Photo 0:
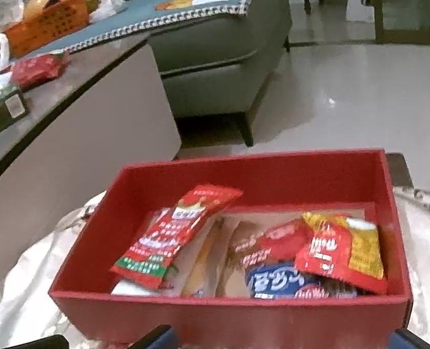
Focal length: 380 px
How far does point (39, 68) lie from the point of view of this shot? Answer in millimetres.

695

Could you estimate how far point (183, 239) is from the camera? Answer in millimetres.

314

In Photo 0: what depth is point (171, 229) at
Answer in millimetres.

338

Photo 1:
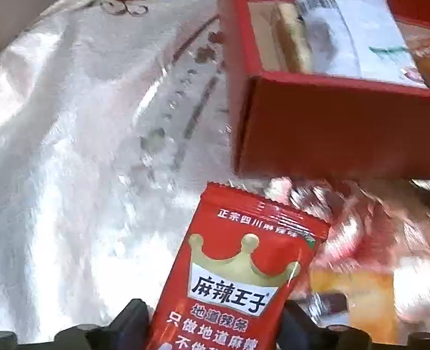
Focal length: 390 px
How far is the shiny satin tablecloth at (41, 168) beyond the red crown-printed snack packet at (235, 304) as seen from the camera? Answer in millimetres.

47

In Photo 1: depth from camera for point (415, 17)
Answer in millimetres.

309

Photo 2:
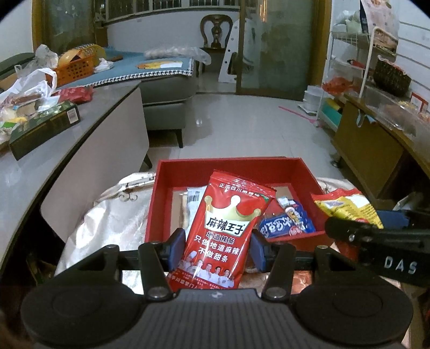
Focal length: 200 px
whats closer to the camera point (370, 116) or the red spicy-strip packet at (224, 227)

red spicy-strip packet at (224, 227)

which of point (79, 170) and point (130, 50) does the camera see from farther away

point (130, 50)

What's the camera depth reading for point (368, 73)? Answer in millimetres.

645

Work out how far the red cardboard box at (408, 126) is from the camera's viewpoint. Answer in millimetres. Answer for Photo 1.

166

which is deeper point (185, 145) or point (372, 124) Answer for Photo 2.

point (185, 145)

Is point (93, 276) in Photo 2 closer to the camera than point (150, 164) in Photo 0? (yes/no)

Yes

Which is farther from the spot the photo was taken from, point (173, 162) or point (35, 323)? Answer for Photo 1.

point (173, 162)

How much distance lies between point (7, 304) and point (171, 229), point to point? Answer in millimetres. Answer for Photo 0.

246

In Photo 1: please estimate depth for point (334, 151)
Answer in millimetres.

182

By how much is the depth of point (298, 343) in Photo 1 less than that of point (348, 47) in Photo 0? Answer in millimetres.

1546

